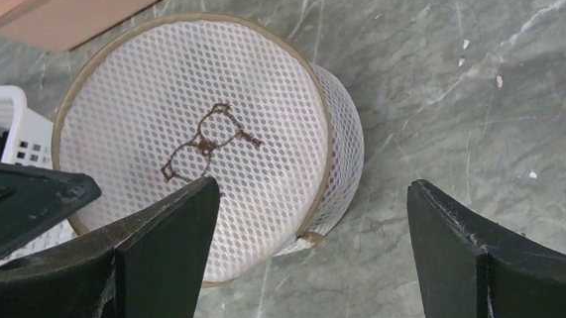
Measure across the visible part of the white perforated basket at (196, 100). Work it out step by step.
True size ≈ 18.6 cm
Edge pixels: (71, 88), (349, 202)
Size in pixels = √((349 - 71)² + (202 - 88)²) = 300 px
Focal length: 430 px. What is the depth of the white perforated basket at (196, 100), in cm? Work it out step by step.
Distance = focal length · true size / size in pixels = 430 · 18.6 / 300 = 26.7 cm
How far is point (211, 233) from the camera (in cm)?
14.2
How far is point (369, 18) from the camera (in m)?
0.360
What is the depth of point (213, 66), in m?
0.266
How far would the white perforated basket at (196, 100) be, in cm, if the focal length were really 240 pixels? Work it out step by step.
Distance = focal length · true size / size in pixels = 240 · 18.6 / 300 = 14.9 cm
